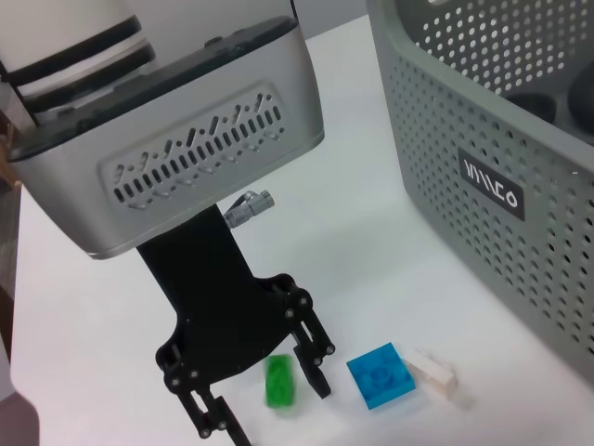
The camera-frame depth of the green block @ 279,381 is 351mm.
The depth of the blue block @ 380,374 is 340mm.
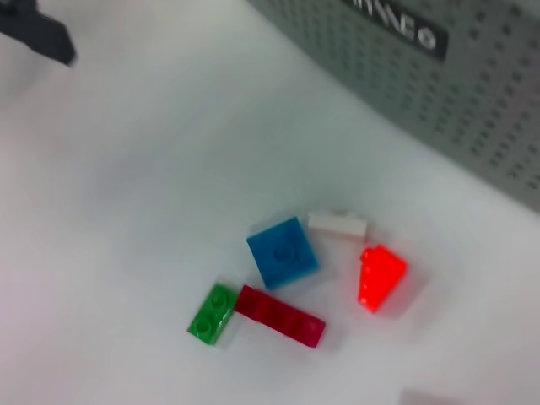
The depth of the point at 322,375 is 270mm.
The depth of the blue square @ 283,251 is 283mm.
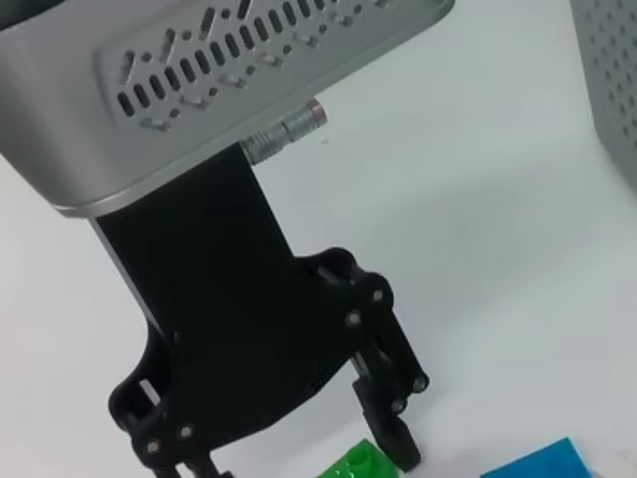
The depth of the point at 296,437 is 397mm.
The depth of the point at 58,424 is 440mm.
